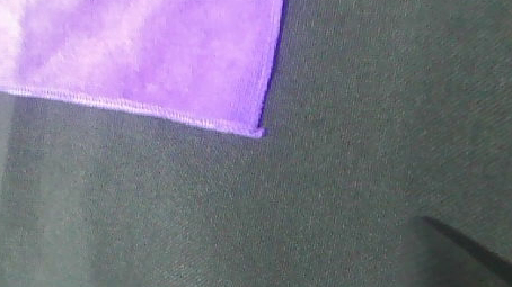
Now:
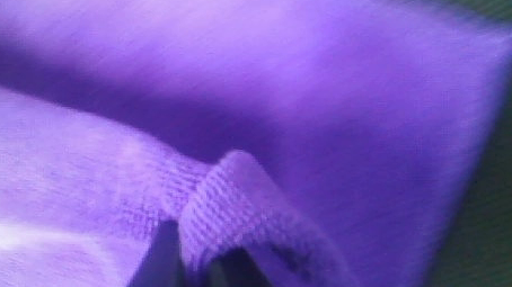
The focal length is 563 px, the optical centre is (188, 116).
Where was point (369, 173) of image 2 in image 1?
out of view
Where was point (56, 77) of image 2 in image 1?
out of view
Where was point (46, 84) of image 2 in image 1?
out of view
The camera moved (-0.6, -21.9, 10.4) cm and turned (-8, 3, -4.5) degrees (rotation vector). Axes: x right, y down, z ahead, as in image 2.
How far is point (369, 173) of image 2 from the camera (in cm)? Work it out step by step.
Same point in image 1: out of view, so can't triangulate
Depth by eye ≈ 14.5 cm
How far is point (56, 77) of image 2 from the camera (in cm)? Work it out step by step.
Same point in image 1: out of view, so can't triangulate
Depth by eye ≈ 18.2 cm
